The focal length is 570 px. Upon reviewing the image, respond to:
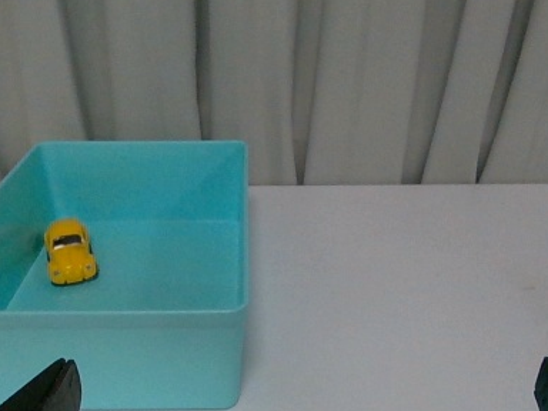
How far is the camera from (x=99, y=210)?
660 millimetres

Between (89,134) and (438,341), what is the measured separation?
457 mm

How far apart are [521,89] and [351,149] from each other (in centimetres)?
20.7

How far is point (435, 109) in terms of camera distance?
701 millimetres

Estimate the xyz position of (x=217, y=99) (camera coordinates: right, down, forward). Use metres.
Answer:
(-0.065, -0.121, 0.662)

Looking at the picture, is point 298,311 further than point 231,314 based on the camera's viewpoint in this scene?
Yes

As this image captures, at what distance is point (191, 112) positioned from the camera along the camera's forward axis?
25.97 inches

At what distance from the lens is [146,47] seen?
0.625 m

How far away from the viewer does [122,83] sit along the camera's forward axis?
640 millimetres

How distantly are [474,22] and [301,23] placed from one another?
18.5 cm

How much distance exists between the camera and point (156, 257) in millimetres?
604

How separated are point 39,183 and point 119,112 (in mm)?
121

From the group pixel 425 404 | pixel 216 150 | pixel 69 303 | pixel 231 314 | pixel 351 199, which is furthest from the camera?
pixel 351 199

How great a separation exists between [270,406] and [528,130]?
1.581 ft

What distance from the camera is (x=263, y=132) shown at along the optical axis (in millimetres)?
679

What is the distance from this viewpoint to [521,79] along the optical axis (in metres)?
0.679

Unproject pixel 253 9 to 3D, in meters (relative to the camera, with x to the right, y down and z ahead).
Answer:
(-0.023, -0.208, 0.620)

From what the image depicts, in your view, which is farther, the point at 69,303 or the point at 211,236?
the point at 211,236

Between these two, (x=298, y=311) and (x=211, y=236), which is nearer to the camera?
(x=298, y=311)

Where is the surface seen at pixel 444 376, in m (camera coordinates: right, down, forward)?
(0.138, 0.139, 0.460)

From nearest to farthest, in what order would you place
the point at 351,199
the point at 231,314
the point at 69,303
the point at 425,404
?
the point at 231,314, the point at 425,404, the point at 69,303, the point at 351,199

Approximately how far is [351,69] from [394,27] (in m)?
0.062

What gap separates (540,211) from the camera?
74.5 centimetres
